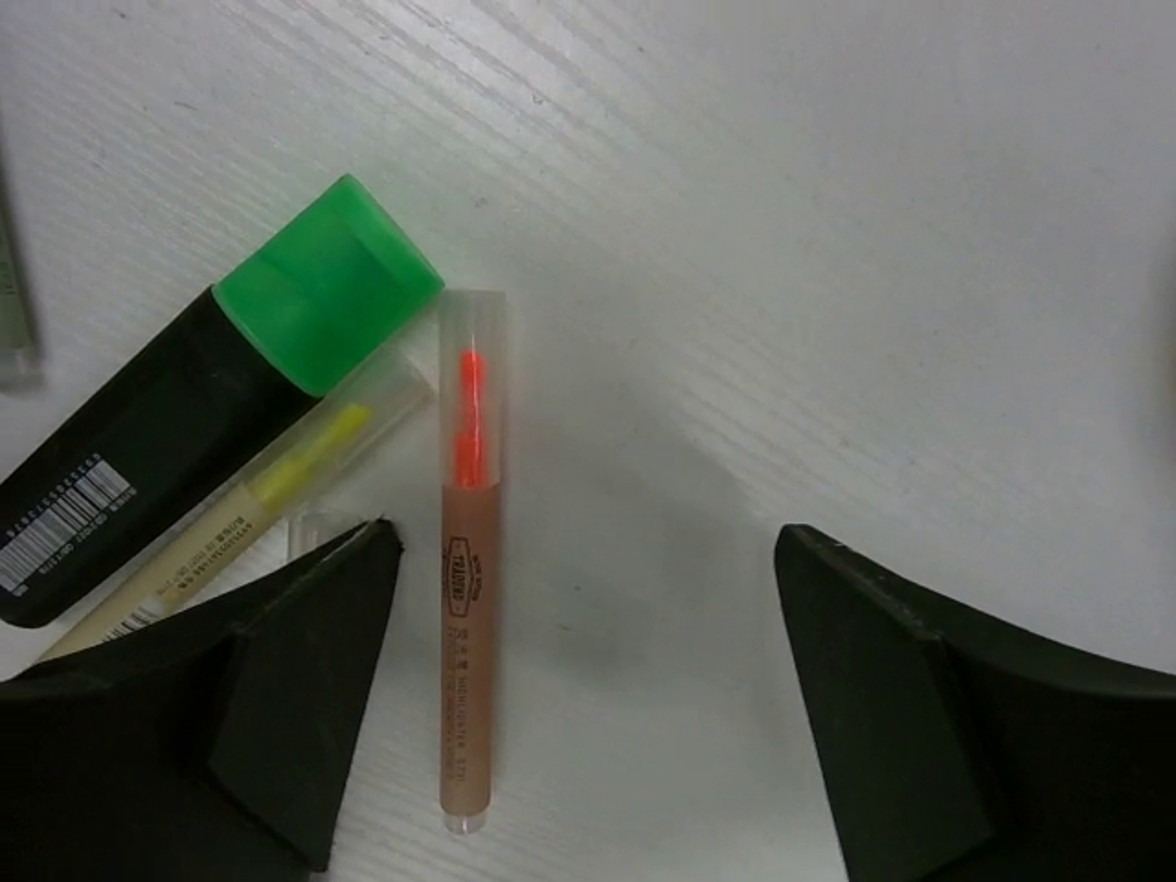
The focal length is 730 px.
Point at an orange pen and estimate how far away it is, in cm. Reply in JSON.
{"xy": [471, 313], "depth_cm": 14.4}
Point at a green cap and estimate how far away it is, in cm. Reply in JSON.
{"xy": [324, 293], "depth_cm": 12.6}
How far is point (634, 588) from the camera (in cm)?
16.3
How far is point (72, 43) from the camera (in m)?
0.125
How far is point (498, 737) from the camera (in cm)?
16.5
